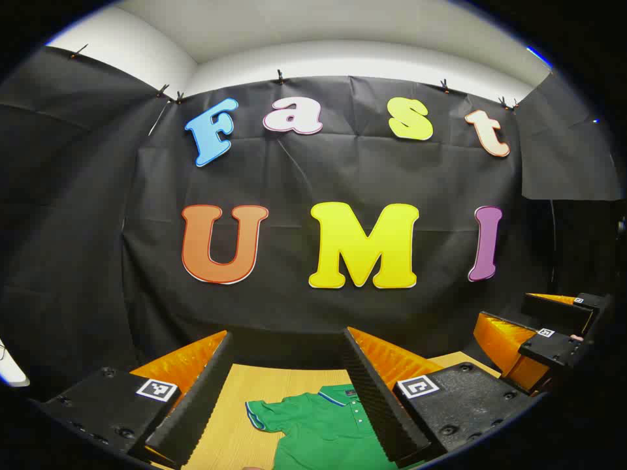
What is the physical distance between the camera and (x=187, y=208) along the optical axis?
22.27 inches

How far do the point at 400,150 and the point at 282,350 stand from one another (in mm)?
852

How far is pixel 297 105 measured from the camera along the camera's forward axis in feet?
2.011

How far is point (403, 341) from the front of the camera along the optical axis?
0.600 meters

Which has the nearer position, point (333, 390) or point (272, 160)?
point (333, 390)

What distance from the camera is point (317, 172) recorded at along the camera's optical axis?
0.604 m

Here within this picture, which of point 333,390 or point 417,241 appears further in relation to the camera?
point 417,241

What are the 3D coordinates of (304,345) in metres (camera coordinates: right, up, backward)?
(-0.020, -0.390, -0.567)

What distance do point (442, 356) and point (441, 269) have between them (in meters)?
0.392

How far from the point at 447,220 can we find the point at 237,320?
2.620 ft

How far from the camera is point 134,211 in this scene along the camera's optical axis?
544mm

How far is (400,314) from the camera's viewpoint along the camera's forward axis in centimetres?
60.5

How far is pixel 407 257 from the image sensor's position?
2.020 ft

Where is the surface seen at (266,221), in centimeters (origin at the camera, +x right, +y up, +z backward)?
(-13.2, 4.4, -58.4)

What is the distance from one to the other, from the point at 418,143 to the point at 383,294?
24.65 inches

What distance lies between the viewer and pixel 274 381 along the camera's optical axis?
472mm

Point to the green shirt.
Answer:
(324, 427)

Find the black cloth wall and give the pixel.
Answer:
(69,260)
